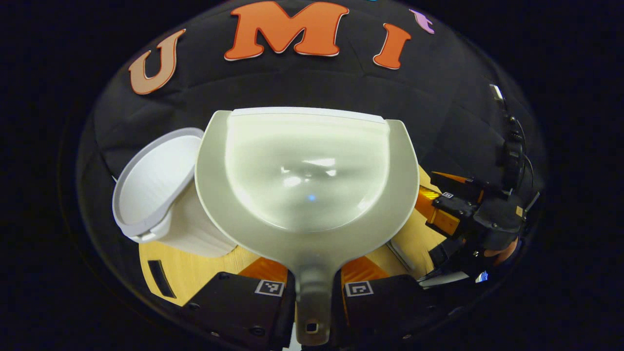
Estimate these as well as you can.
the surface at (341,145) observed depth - 6.2in
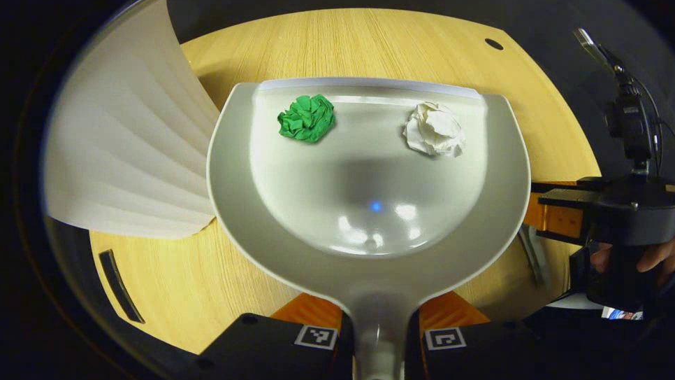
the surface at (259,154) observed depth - 6.5in
